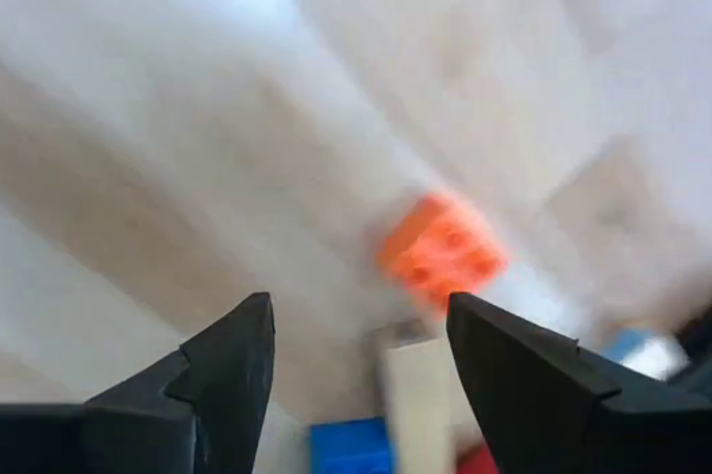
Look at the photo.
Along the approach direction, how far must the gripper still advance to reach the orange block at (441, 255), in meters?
0.042 m.

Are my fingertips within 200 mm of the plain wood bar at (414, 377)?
Yes.

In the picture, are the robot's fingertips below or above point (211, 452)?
Above.

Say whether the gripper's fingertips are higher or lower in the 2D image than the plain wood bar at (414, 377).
Higher.

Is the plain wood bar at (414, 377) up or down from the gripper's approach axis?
Down.

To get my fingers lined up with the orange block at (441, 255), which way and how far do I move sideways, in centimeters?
Right: 2.9 cm.

